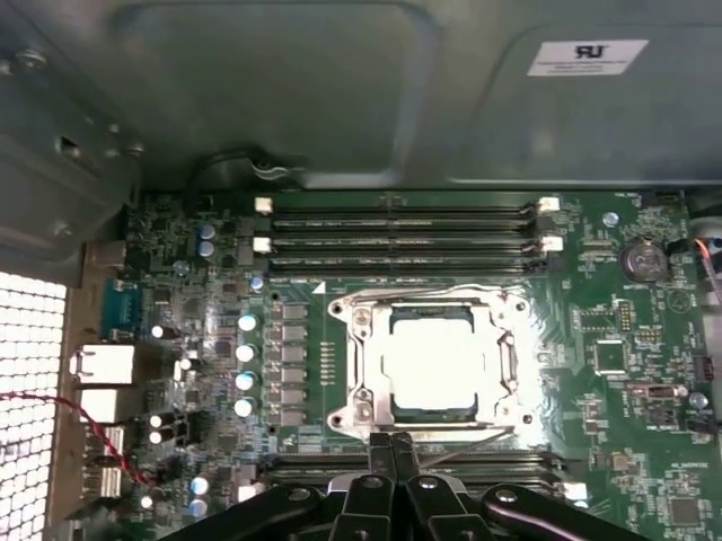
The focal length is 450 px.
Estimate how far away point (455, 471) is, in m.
0.214
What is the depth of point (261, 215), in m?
0.225
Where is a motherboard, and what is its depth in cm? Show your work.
Location: (517, 329)
Edges: (137, 365), (713, 365)
Size in pixels = 713 - 137 = 576 px
True size ~ 28.1 cm
Depth = focal length * true size / size in pixels = 450 * 28.1 / 576 = 22.0 cm
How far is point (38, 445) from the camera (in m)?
0.176
